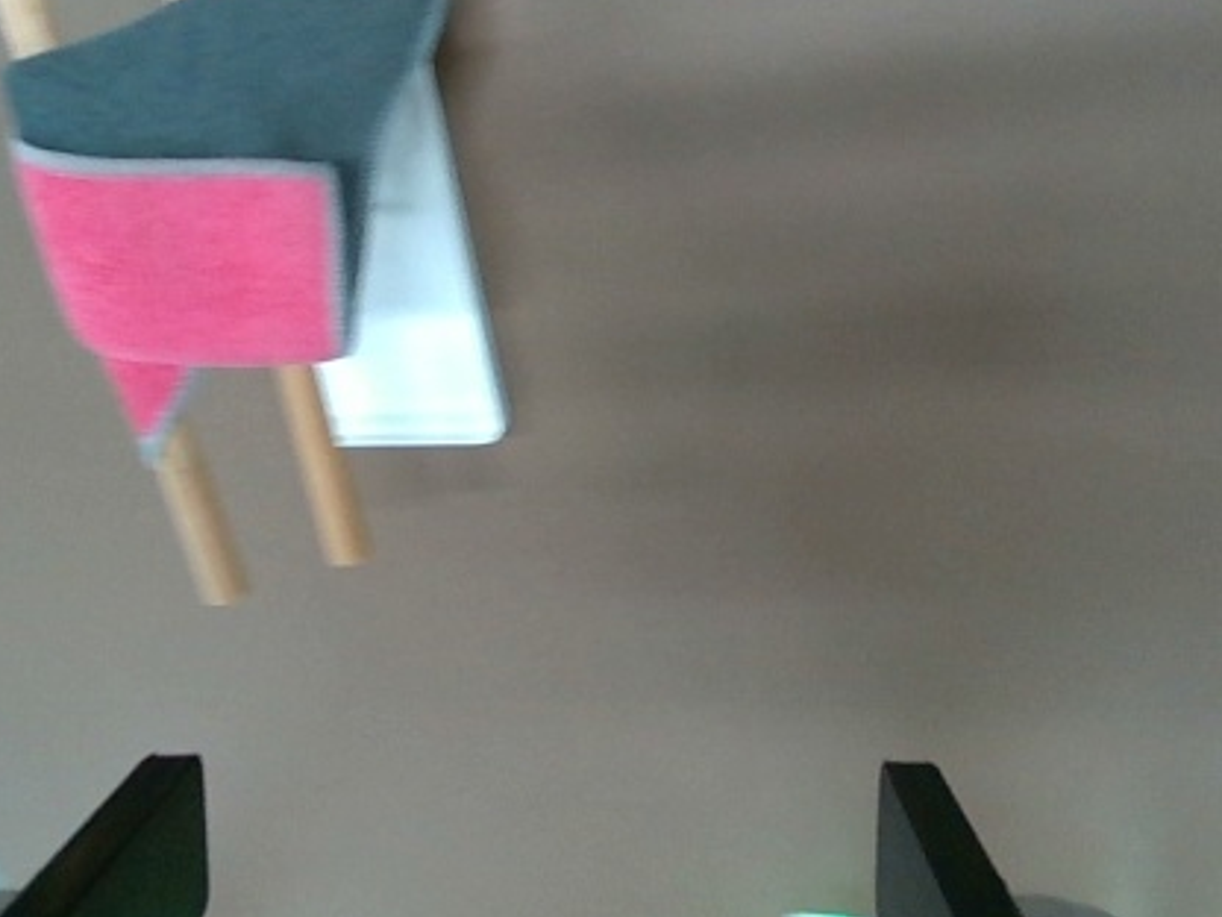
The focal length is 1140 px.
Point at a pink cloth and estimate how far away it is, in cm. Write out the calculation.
Location: (183, 265)
Edge pixels: (57, 296), (341, 283)
Span in the image = √((341 - 57)² + (296 - 283)²) = 284 px
Actual span ≈ 9.3 cm
Distance = focal length × actual span / span in the image = 1140 × 9.3 / 284 = 37.3 cm
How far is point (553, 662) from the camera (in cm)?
57.7
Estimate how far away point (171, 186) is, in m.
0.357
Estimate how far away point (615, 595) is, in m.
0.548
